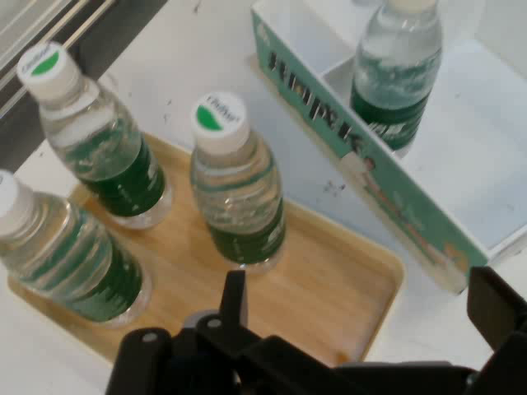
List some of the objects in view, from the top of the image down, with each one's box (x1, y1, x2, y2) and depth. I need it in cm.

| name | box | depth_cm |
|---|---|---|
| clear plastic water bottle | [351, 0, 442, 151] | 33.8 |
| green and white box | [252, 0, 527, 291] | 43.9 |
| clear plastic water bottle | [17, 43, 172, 229] | 33.7 |
| clear plastic water bottle | [190, 92, 286, 272] | 29.4 |
| wooden tray | [10, 137, 403, 366] | 41.2 |
| clear plastic water bottle | [0, 170, 152, 326] | 29.5 |

